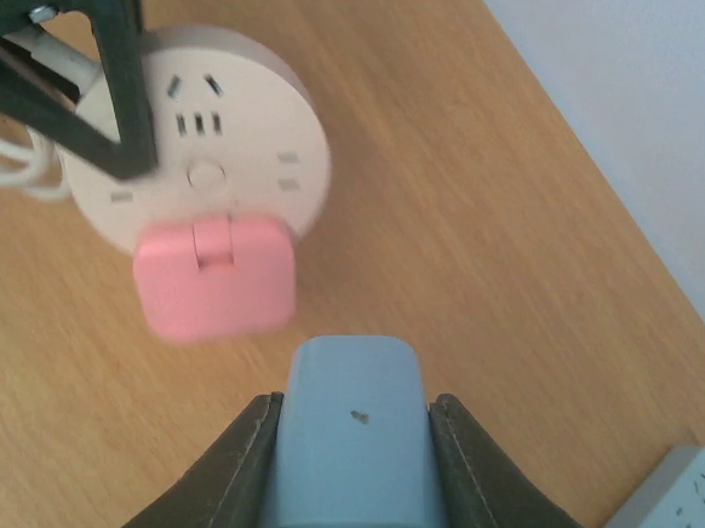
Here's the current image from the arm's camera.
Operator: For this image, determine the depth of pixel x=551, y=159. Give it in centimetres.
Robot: About 44.2 centimetres
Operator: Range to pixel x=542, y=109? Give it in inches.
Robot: About 17.9 inches
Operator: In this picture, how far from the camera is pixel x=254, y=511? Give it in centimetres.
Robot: About 6.7 centimetres
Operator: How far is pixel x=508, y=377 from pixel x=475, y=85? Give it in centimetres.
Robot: About 25.7 centimetres
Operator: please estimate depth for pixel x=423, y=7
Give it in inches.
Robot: About 16.9 inches
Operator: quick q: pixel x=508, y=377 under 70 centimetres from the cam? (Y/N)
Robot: Y
